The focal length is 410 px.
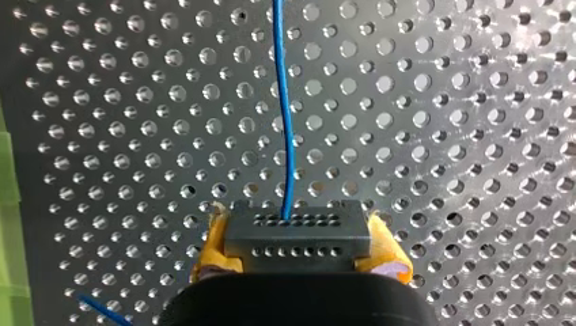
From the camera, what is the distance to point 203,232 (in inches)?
10.28

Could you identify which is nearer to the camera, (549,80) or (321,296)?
(321,296)

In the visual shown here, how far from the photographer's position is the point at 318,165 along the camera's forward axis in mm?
243

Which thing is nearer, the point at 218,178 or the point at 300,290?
the point at 300,290

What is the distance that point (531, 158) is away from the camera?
231 millimetres

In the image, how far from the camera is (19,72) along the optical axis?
24.8cm

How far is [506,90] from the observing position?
0.224m

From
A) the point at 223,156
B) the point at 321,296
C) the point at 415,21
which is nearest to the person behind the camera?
the point at 321,296

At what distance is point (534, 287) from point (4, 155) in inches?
13.39

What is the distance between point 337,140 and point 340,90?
2.9 centimetres

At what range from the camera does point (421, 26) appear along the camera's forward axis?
0.220 m

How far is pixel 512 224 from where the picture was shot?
0.241m

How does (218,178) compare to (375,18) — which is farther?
(218,178)

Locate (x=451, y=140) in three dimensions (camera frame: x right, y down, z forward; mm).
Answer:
(92, -19, 233)

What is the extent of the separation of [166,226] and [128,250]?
3.2cm

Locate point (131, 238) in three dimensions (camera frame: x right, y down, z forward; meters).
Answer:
(-0.103, 0.041, 0.267)

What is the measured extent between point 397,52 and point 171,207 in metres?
0.164

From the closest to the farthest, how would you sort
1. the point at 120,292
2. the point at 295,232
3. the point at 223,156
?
the point at 295,232 → the point at 223,156 → the point at 120,292

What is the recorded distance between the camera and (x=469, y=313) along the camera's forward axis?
0.257 metres

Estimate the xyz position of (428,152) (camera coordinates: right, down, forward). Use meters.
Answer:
(0.080, -0.013, 0.236)

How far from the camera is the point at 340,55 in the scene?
228 mm

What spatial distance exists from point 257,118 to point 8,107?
0.156m

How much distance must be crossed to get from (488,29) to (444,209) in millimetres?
102
